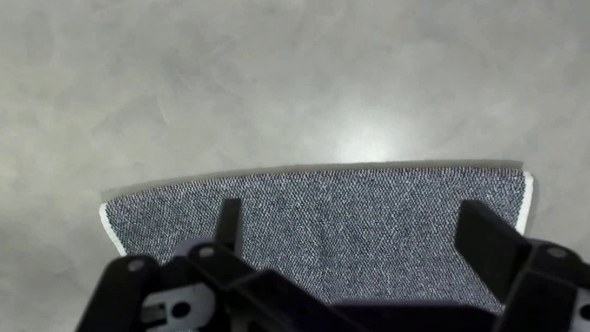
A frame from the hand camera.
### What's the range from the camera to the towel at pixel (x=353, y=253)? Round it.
That's 43 centimetres.

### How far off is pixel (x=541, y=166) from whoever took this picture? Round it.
Roughly 40 centimetres.

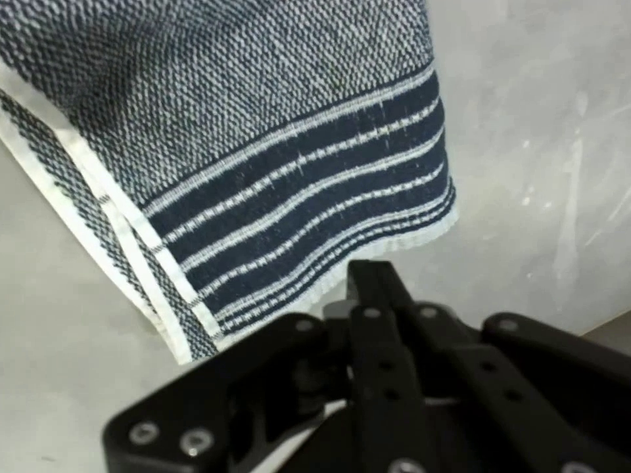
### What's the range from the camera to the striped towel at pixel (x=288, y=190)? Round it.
That's 28 centimetres.

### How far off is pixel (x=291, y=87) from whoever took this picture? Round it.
Roughly 26 centimetres.

